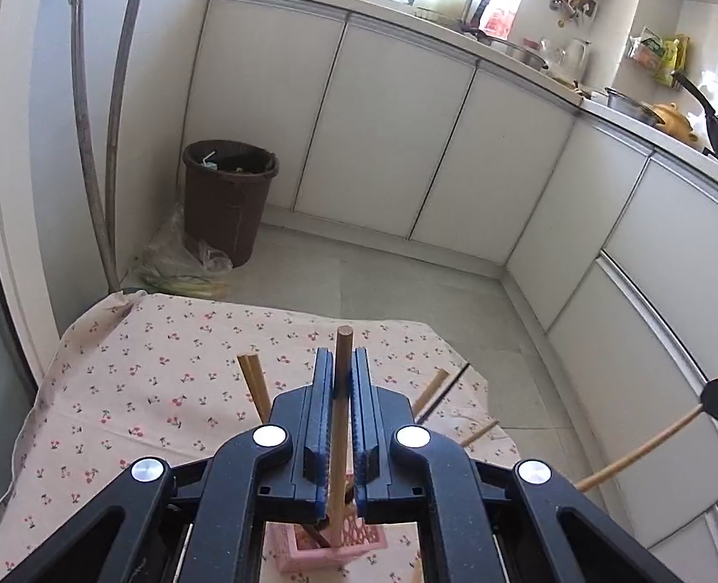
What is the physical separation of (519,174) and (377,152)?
48.6 centimetres

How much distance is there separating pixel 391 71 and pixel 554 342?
0.924 meters

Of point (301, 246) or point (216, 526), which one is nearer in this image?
point (216, 526)

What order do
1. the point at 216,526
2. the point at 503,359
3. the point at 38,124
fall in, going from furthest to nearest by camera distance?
the point at 503,359
the point at 38,124
the point at 216,526

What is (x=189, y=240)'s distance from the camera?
0.955 m

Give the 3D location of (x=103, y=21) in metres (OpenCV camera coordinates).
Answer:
(-0.409, -0.428, 0.410)

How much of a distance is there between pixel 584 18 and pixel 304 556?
81.18 inches

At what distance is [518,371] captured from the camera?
1079 mm

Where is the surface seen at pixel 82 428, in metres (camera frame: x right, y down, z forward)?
(-0.298, 0.156, 0.327)

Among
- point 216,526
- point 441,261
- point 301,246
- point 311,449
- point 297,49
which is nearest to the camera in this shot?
point 216,526

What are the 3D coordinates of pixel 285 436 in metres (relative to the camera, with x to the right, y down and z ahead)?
(-0.015, 0.031, 0.077)

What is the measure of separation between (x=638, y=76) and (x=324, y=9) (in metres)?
1.309

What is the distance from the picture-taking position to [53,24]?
0.943 feet

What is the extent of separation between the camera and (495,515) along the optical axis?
6.5 cm

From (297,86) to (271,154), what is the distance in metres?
0.212

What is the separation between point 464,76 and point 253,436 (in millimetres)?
1171

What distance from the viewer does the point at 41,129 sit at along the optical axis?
0.363 m

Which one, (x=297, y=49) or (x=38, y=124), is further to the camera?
(x=297, y=49)

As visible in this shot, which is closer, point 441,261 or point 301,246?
point 301,246

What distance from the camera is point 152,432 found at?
0.364 m

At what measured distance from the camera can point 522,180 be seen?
1.199 meters

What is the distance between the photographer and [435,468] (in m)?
0.070

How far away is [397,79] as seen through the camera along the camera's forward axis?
3.244 ft
